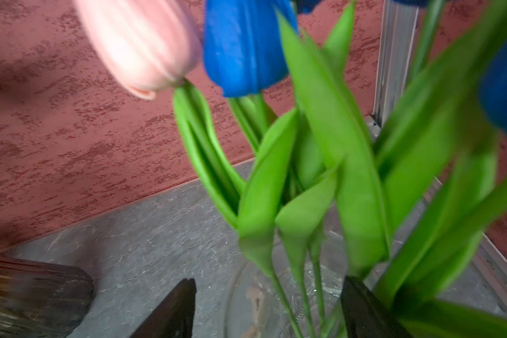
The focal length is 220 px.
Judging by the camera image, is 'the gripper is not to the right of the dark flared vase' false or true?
false
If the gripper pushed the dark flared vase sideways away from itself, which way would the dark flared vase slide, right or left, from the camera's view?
left
